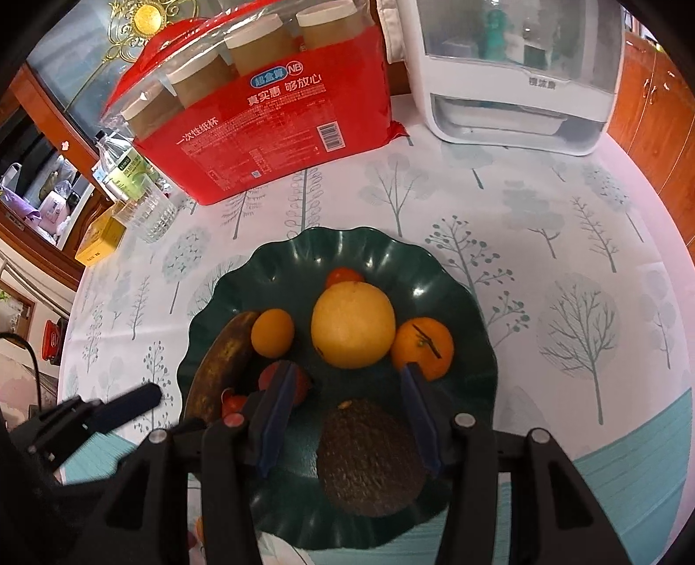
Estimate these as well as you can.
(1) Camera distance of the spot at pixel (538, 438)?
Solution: About 5.8 cm
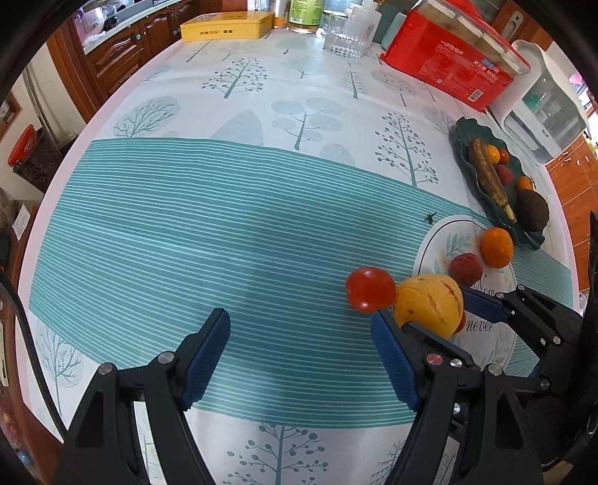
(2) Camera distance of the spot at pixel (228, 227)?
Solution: About 17.2 cm
